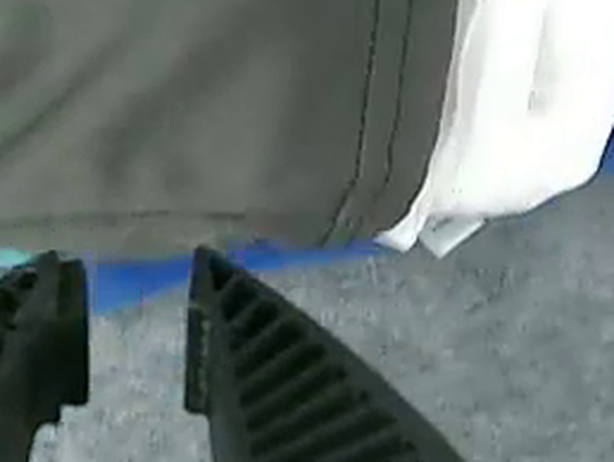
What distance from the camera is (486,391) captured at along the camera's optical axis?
28.9 cm

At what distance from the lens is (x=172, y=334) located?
0.274 meters

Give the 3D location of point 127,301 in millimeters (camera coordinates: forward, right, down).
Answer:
(253, -42, 17)

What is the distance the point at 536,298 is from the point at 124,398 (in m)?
0.107

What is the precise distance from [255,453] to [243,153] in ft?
0.363

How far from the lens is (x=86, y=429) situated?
0.276m

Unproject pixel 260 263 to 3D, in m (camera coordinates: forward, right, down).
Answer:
(0.266, -0.011, 0.008)

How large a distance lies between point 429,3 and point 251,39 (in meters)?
0.034

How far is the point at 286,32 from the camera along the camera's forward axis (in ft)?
0.659

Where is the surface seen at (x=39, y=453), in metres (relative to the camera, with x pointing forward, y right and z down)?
(0.276, -0.068, 0.057)

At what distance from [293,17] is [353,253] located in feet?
0.300

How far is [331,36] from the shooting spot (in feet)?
0.664

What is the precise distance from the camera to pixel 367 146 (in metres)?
0.207

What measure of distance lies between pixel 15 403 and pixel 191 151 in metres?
0.102

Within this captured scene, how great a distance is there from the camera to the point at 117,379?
275mm

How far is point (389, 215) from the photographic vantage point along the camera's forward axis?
214 millimetres

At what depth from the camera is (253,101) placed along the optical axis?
205 millimetres
